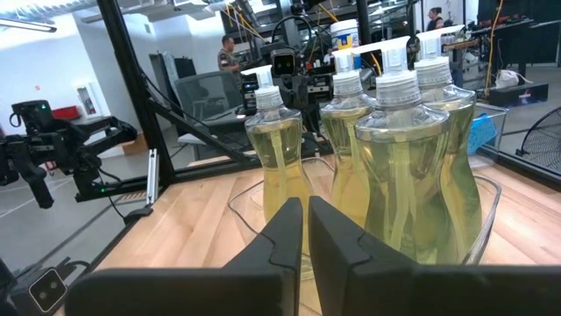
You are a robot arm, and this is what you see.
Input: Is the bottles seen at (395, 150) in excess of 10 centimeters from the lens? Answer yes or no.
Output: Yes.
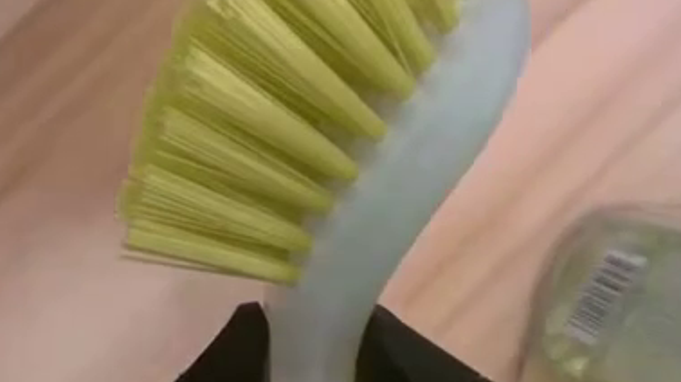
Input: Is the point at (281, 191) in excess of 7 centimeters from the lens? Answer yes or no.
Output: Yes.
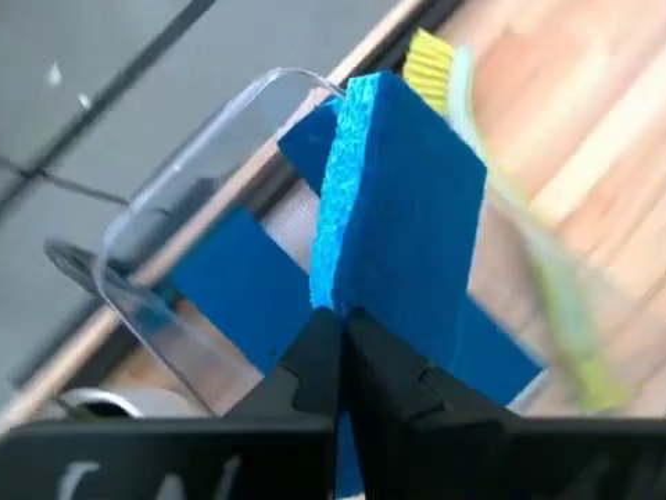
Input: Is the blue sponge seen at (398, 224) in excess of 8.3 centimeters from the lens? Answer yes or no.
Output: Yes.
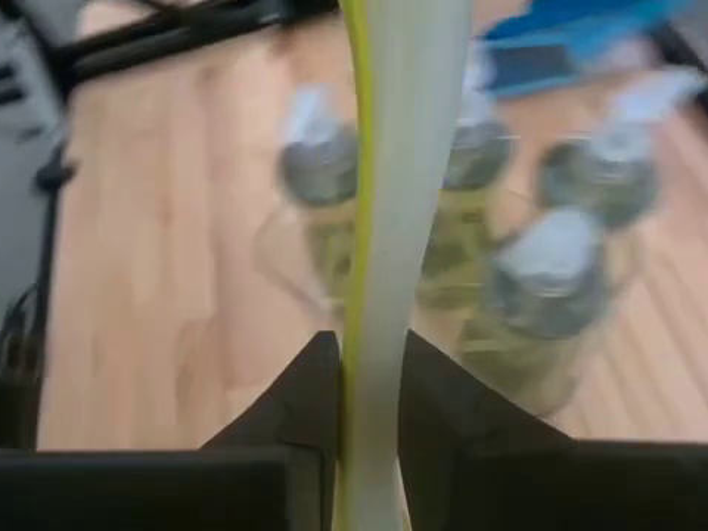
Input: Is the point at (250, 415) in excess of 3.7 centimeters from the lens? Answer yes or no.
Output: Yes.
